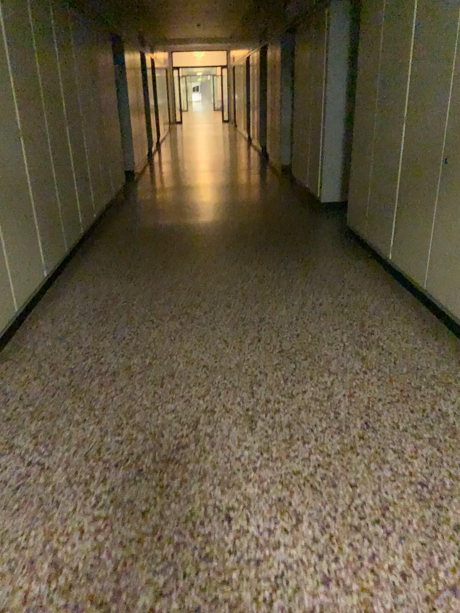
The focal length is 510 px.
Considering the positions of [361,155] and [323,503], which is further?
[361,155]

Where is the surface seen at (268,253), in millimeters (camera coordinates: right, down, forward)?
(354, -414, 4586)

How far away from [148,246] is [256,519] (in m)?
3.50

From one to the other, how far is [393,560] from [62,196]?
362cm

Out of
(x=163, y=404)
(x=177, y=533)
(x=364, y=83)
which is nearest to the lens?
(x=177, y=533)

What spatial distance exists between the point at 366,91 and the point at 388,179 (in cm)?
93

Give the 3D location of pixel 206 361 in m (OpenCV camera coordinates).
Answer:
(-0.13, 0.34, 2.83)

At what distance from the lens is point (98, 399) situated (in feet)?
8.18

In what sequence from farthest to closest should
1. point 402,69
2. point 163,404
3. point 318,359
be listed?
point 402,69 → point 318,359 → point 163,404

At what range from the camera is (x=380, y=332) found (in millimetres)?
3061

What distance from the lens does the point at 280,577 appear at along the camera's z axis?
1.55 m

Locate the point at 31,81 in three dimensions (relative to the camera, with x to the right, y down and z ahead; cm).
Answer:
(-139, -153, 357)

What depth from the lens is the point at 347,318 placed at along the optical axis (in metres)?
3.26

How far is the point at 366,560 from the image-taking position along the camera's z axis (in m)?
1.60

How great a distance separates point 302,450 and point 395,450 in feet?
1.24

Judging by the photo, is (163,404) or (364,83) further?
(364,83)

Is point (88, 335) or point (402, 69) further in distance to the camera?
point (402, 69)

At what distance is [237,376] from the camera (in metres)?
2.68

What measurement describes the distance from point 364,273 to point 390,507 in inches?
98.6

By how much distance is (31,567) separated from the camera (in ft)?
5.27

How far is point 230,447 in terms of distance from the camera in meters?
2.13

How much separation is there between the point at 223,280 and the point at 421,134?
1737mm

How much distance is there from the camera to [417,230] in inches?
130
